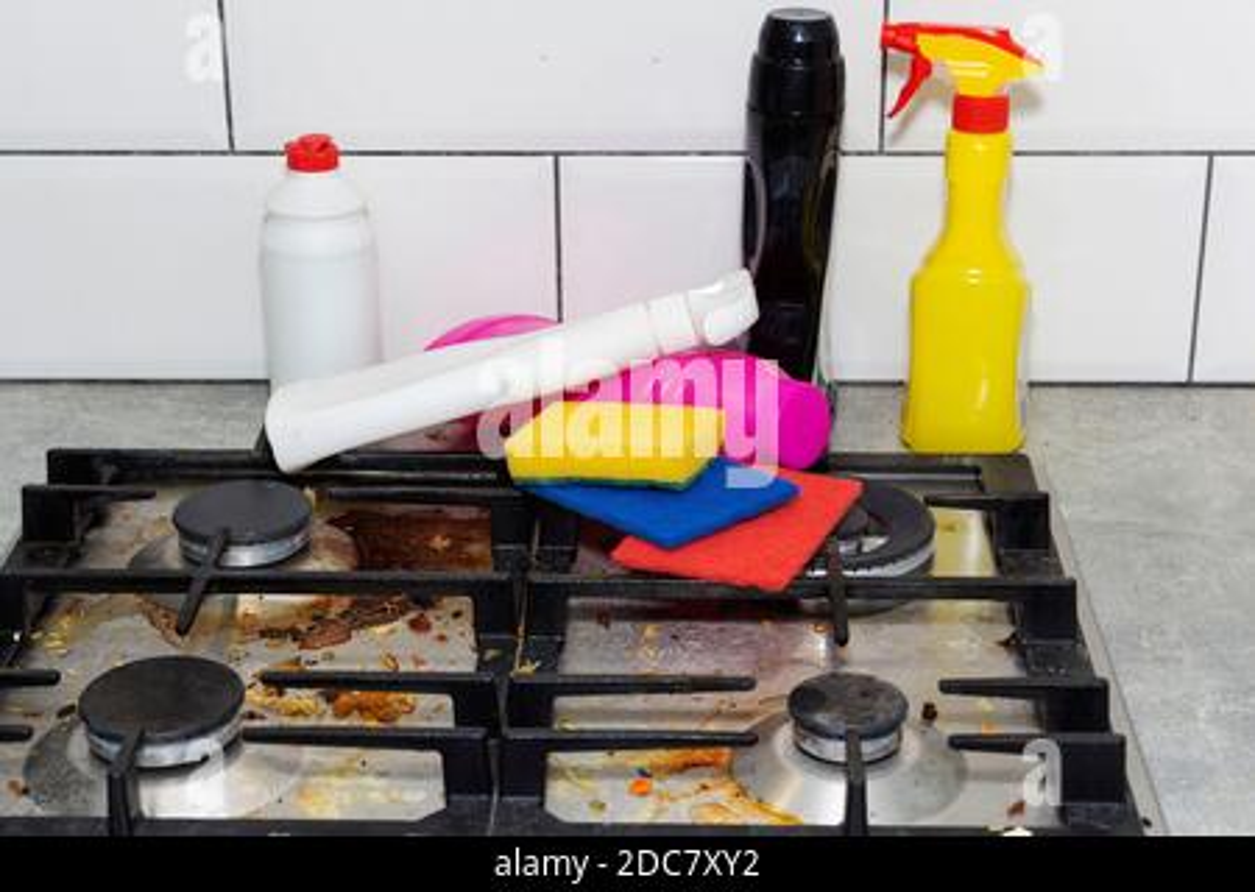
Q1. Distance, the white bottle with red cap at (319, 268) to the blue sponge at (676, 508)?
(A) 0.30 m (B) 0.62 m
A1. A

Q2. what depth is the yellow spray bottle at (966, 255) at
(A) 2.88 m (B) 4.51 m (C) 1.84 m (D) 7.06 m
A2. C

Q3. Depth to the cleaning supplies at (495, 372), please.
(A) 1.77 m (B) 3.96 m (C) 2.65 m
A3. A

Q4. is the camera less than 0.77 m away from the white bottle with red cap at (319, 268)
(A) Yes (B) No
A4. B

